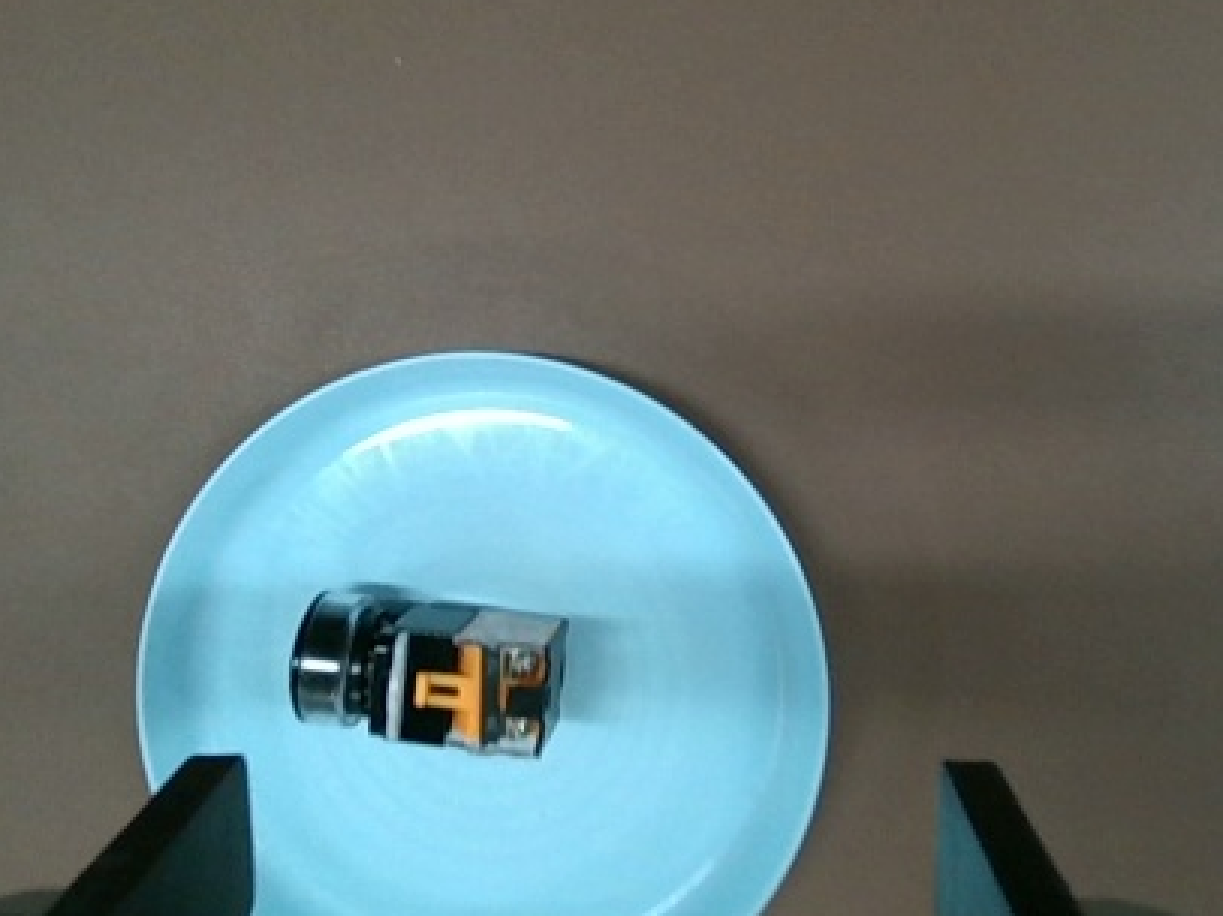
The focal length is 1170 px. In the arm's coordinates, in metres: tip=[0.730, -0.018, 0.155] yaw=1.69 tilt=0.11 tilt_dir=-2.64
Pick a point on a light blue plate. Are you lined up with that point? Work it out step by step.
Light blue plate: at (688, 549)
Going straight down, the gripper lands at: (653, 619)
Gap right in the image ≈ 0.009 m
Gap up in the image ≈ 0.019 m
Image right, in the arm's axes = (cos(yaw), sin(yaw)) = (cos(1.69), sin(1.69)) = (-0.119, 0.993)
Image up, in the arm's axes = (-sin(yaw), cos(yaw)) = (-0.993, -0.119)
Move = gap right · image right + gap up · image up = 0.009 · (-0.119, 0.993) + 0.019 · (-0.993, -0.119) = (-0.020, 0.007) m
New position = tip + move = (0.730, -0.018) + (-0.020, 0.007) = (0.710, -0.011) m
Distance to move = √((-0.020)² + 0.007²) = 0.021 m
Lined up (within 0.02 m)? 0.021 ≥ 0.02, so no
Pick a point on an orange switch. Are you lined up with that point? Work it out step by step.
Orange switch: at (429, 688)
Going straight down, the gripper lands at: (653, 619)
Gap right in the image ≈ -0.055 m
Gap up in the image ≈ -0.011 m
Image right, in the arm's axes = (cos(yaw), sin(yaw)) = (cos(1.69), sin(1.69)) = (-0.119, 0.993)
Image up, in the arm's axes = (-sin(yaw), cos(yaw)) = (-0.993, -0.119)
Move = gap right · image right + gap up · image up = -0.055 · (-0.119, 0.993) + (-0.011) · (-0.993, -0.119) = (0.017, -0.053) m
New position = tip + move = (0.730, -0.018) + (0.017, -0.053) = (0.747, -0.071) m
Distance to move = √(0.017² + (-0.053)²) = 0.056 m
Lined up (within 0.02 m)? 0.056 ≥ 0.02, so no
